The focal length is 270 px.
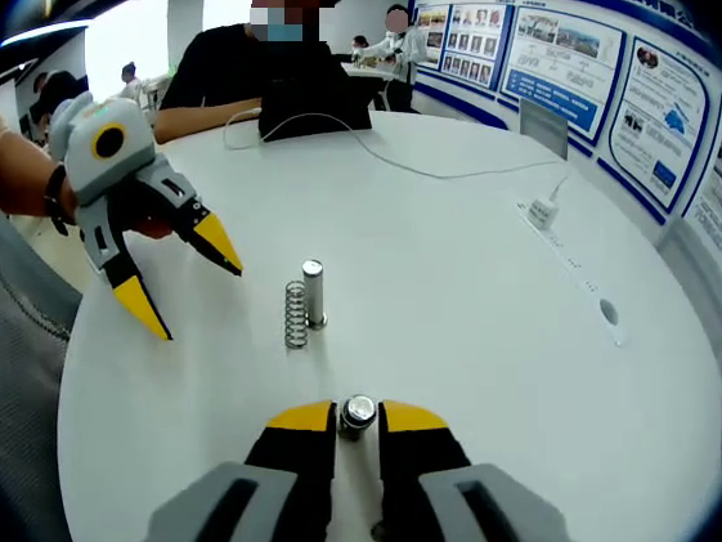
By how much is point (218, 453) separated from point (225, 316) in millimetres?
105

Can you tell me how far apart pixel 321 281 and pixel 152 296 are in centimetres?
16.7

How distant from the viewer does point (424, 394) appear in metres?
0.166

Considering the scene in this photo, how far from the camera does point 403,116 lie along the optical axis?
2.105 ft

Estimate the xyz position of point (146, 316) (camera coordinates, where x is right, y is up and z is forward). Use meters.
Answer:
(-0.139, -0.029, 0.133)

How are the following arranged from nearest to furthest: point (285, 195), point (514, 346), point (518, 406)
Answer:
point (518, 406)
point (514, 346)
point (285, 195)

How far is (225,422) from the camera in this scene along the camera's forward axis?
13.6 cm

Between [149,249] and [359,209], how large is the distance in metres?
0.244

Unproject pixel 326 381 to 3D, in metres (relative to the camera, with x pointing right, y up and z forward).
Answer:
(-0.023, -0.073, 0.167)

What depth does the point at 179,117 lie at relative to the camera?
454 mm

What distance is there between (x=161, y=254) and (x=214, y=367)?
0.493 ft

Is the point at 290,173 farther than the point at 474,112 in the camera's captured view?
No

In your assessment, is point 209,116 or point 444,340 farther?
point 209,116

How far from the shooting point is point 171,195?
0.160 meters

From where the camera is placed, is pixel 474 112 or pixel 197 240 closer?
pixel 197 240

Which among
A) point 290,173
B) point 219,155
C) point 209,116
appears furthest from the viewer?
point 209,116

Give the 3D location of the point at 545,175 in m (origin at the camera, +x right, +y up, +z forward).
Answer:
(0.445, 0.231, 0.517)

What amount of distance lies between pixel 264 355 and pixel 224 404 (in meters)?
0.046

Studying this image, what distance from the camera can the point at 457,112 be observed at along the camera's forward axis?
2716mm

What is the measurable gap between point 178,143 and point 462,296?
612 millimetres

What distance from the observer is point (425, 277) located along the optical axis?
0.789 ft

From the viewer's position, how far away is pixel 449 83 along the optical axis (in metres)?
2.651

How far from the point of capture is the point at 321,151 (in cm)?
41.5
